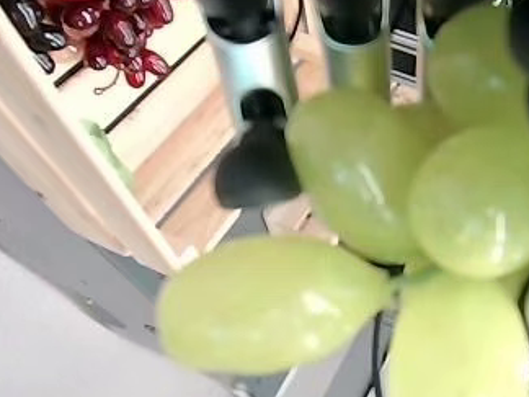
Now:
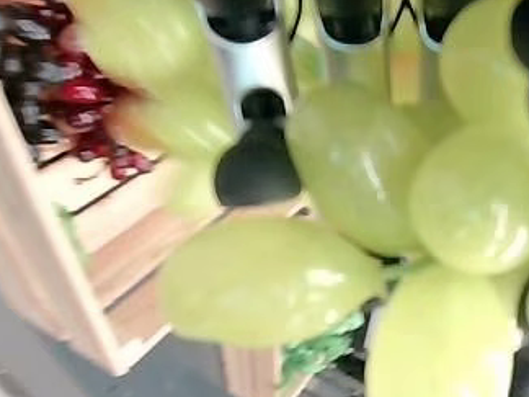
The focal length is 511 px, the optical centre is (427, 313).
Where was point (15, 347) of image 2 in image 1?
[92, 274]
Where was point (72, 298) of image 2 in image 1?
[119, 212]
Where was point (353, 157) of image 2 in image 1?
moved
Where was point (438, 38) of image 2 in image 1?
on the gripper
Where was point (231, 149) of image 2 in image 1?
on the gripper
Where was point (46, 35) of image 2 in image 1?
out of view
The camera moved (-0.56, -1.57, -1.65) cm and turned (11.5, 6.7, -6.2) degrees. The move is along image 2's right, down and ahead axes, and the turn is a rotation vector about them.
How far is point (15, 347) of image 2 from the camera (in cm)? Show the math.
Same point in image 1: (92, 274)
Lens distortion: small
Without the rotation = (92, 274) rotated by (-11.5, -6.7, 6.2) degrees = (1, 335)
Disparity in x = 1 - 15 = -14 px
Pixels from centre = 1 - 427 = -426 px
Depth = (focal length × move right - pixels from centre × move ahead) / disparity = (511 × (-0.56) - (-426) × (-1.65)) / (-14) = (-286.16 - 702.9) / (-14) = -989.06 / (-14) = 70.6 cm
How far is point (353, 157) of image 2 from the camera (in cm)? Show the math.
Same point in image 1: it moved, so can't triangulate
Depth ≈ 9.5 cm
